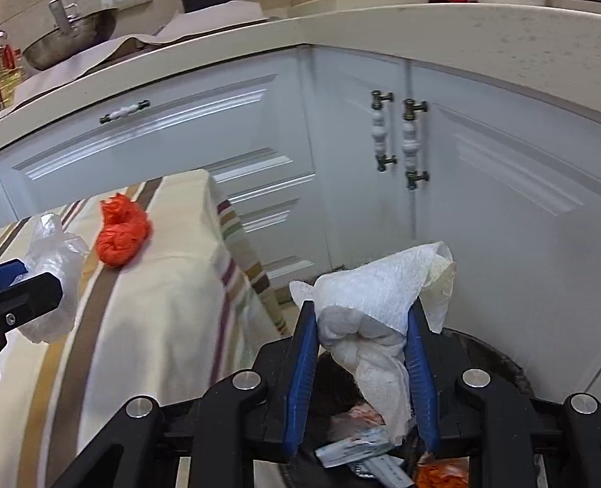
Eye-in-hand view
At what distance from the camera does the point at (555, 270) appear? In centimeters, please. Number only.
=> 25.8
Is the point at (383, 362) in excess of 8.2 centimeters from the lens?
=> Yes
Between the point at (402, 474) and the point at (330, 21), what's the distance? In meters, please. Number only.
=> 0.647
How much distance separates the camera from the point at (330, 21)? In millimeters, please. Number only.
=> 499
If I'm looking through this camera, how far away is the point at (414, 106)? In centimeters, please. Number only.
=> 37.8
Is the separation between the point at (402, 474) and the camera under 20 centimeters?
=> No
